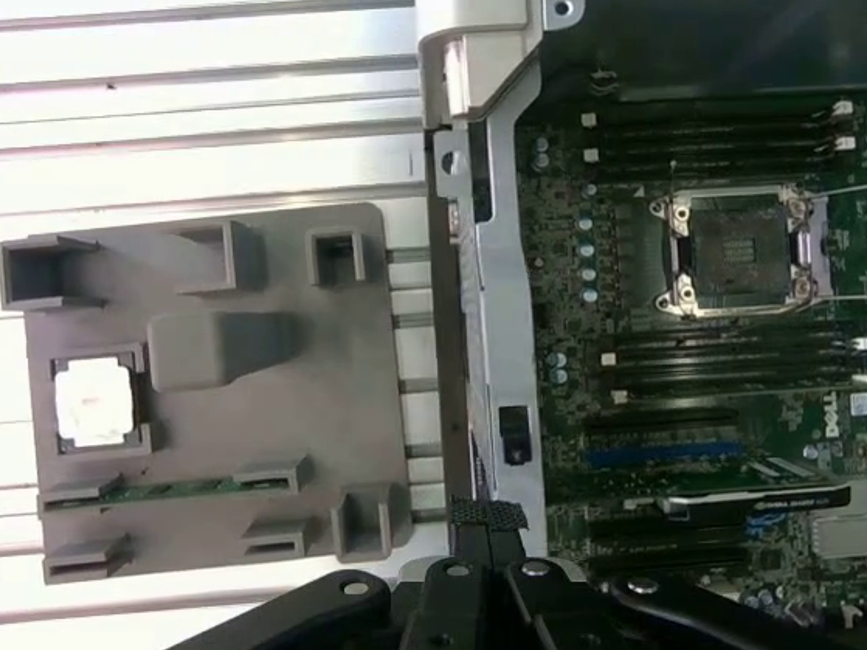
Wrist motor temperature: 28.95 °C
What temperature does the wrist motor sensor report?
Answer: 28.95 °C
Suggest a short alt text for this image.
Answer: Robot gripper above an open computer and parts fixture
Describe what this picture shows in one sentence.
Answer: A black gripper hovers over an open computer with a green motherboard, next to a grey fixture holding a few parts on a ridged metal surface.
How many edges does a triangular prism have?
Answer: A triangular prism has nine edges.
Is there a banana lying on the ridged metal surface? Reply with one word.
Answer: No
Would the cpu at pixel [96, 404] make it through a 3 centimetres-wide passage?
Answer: no
